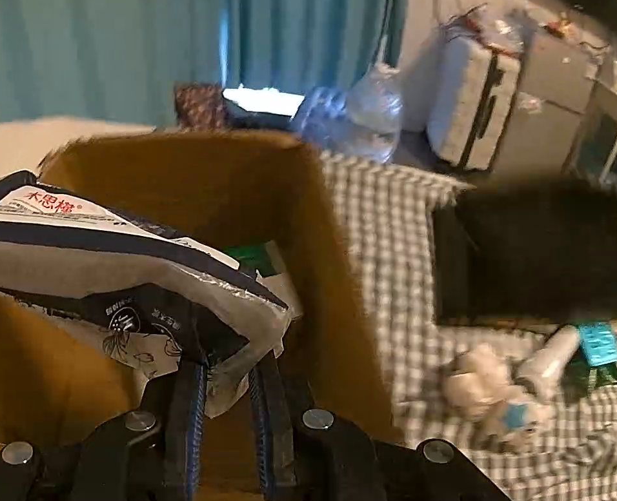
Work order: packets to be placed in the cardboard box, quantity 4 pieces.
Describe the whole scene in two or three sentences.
A gripper holds a crumpled packet over an open cardboard box in a cluttered room. The box is next to a checkered cloth with several small items on it. Teal curtains, a large clear bottle and a pale suitcase-like object are in the background.

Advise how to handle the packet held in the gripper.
Grip it gently to avoid tearing it.

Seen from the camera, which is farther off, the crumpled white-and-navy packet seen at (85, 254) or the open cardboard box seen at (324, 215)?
The more distant is the open cardboard box.

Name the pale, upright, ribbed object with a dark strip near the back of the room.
Probably a suitcase.

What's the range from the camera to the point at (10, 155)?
About 47.1 cm from the camera.

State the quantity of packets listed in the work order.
The work order lists 4 pieces.

